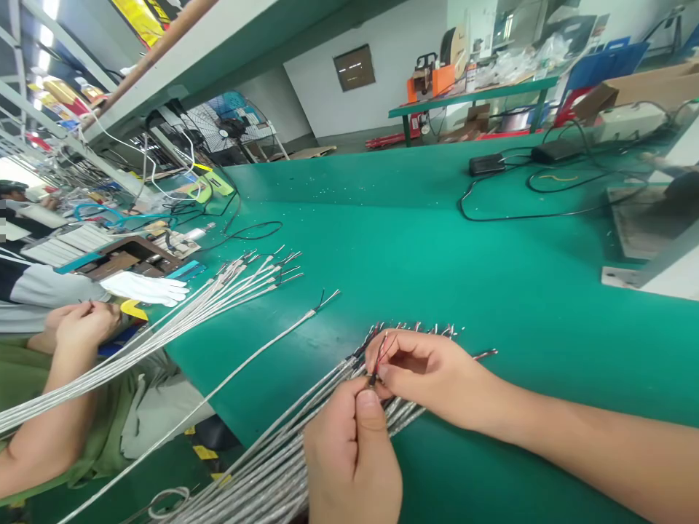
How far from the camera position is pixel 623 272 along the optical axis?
281mm

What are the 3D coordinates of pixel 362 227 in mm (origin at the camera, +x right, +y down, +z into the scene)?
(30, -100, 510)

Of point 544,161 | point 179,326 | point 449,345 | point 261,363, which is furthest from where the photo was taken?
point 544,161

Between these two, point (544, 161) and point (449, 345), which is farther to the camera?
point (544, 161)

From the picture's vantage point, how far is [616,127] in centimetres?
51.5

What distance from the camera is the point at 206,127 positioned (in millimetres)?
1620

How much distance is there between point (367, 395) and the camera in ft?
0.602

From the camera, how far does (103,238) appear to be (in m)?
0.479

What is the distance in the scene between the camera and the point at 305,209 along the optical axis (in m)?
0.712

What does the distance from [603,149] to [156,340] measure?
1.049 m

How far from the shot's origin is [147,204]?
118.8 cm

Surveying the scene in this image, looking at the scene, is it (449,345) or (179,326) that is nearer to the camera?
(449,345)

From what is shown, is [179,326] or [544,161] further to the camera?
[544,161]

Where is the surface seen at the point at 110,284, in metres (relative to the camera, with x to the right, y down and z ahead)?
(-0.493, 0.063, 0.490)

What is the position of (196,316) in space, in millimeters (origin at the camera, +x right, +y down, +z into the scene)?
(-281, 134, 432)

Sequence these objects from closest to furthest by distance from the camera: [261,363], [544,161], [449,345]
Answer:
[449,345] → [261,363] → [544,161]

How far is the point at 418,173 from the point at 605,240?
0.534 meters

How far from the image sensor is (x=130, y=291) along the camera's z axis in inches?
18.74

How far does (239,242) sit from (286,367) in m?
0.484

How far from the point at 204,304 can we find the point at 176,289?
131 millimetres

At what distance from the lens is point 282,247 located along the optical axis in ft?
1.820

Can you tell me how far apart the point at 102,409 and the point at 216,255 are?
1.595ft

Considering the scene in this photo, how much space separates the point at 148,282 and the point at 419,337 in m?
0.585
